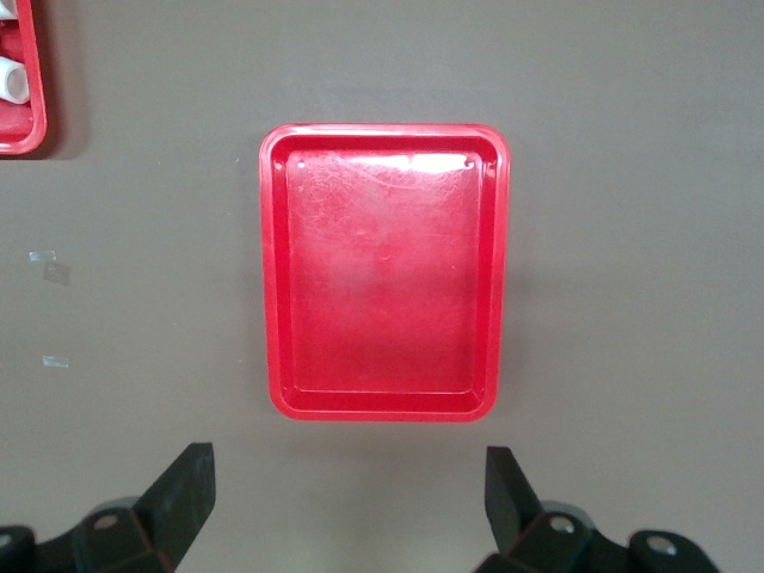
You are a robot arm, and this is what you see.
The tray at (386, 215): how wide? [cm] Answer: Probably around 26 centimeters.
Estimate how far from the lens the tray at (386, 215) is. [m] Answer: Looks like 0.52 meters.
